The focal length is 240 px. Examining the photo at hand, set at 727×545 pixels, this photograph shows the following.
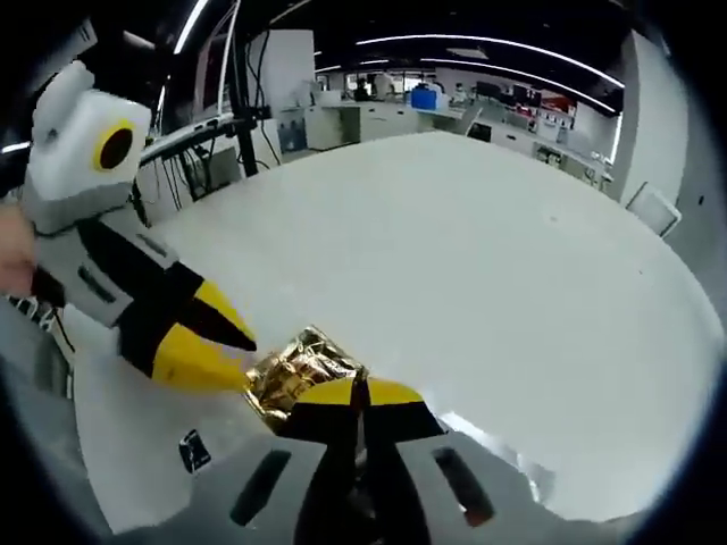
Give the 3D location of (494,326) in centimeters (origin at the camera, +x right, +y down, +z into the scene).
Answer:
(9.5, 3.8, 14.7)

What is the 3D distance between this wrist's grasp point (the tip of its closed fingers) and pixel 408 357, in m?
0.020

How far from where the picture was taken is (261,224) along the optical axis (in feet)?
0.857

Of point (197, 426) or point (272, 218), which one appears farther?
point (272, 218)

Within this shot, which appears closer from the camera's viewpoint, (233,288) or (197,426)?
(197,426)

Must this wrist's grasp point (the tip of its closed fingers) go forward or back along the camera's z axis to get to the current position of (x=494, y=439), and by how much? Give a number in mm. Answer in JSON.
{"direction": "back", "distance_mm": 38}

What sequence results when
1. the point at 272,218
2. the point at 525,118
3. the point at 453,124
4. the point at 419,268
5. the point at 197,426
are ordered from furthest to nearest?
the point at 525,118, the point at 453,124, the point at 272,218, the point at 419,268, the point at 197,426

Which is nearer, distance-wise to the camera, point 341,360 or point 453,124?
point 341,360

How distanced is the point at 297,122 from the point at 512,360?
3787mm

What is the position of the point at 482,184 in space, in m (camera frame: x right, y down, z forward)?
(0.207, -0.150, 0.351)

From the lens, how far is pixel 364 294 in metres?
0.175

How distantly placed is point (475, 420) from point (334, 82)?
18.162 ft

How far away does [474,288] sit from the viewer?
6.90 inches

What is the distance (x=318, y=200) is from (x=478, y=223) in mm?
201

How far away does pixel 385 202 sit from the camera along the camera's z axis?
287mm

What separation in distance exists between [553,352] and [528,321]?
0.033 meters

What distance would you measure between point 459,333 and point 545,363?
71mm

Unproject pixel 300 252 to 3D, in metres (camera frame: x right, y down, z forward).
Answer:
(-0.056, -0.018, 0.216)

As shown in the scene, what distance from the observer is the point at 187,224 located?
28.2 centimetres

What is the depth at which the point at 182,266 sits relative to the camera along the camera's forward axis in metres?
0.117

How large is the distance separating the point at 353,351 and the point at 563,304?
0.612 feet

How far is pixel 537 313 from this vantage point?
15.1 centimetres

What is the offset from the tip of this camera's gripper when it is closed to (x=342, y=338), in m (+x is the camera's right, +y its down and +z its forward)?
(-0.023, -0.013, 0.020)

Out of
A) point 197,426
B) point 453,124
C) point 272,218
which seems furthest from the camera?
point 453,124

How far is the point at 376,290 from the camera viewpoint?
178 mm

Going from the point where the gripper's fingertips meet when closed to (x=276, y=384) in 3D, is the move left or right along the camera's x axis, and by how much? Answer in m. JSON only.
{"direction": "left", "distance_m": 0.060}

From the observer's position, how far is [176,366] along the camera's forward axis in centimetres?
6.9
